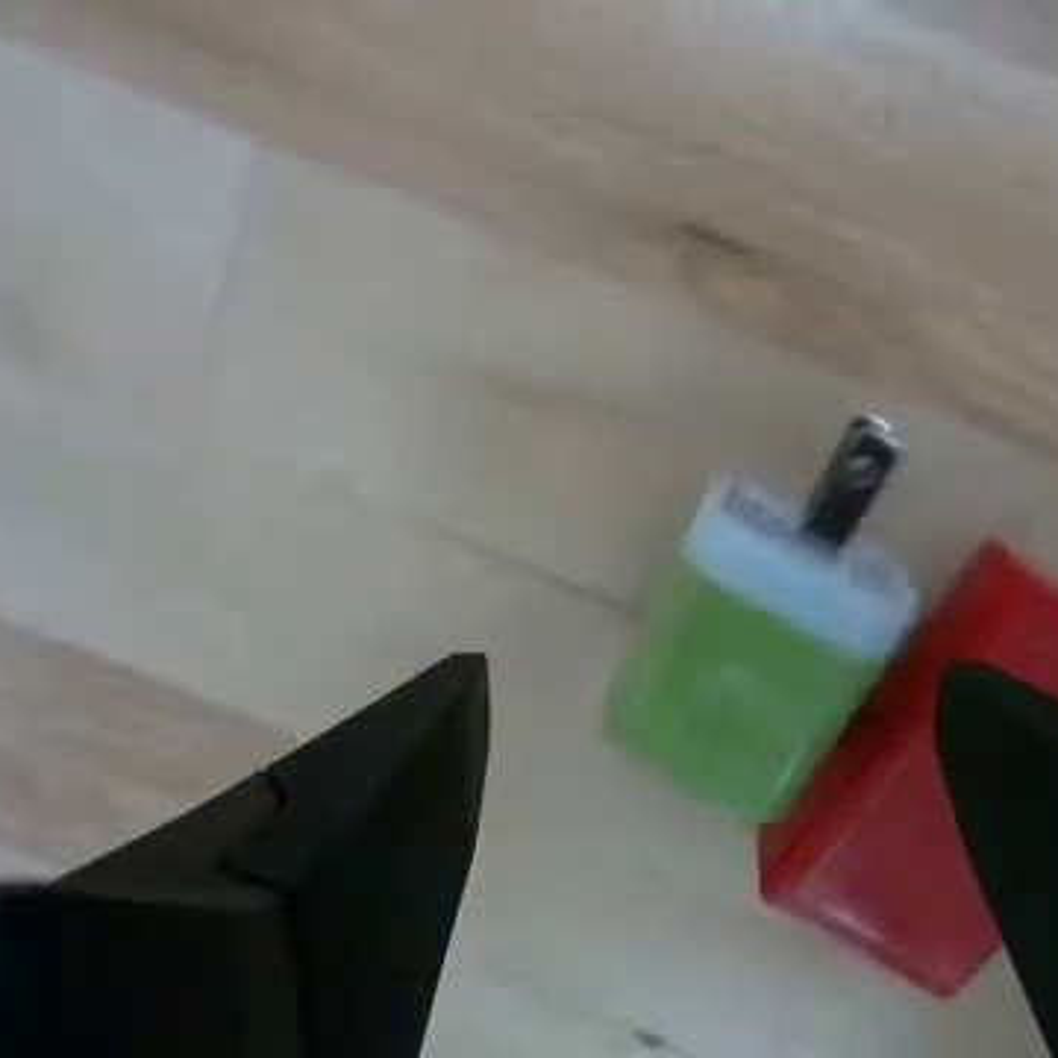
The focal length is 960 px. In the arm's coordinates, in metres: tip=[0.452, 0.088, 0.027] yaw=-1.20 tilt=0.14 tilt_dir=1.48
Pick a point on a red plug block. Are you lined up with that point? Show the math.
Red plug block: at (865, 865)
Spot straight below the gripper: (720, 641)
Gap right in the image ≈ 0.021 m
Gap up in the image ≈ -0.033 m
Image right, in the arm's axes = (cos(yaw), sin(yaw)) = (cos(-1.20), sin(-1.20)) = (0.362, -0.932)
Image up, in the arm's axes = (-sin(yaw), cos(yaw)) = (0.932, 0.362)
Move = gap right × image right + gap up × image up = 0.021 × (0.362, -0.932) + (-0.033) × (0.932, 0.362) = (-0.023, -0.032) m
Goal = tip + move = (0.452, 0.088) + (-0.023, -0.032) = (0.429, 0.056) m
Distance to move = √((-0.023)² + (-0.032)²) = 0.039 m
Lined up (within 0.02 m)? 0.039 ≥ 0.02, so no
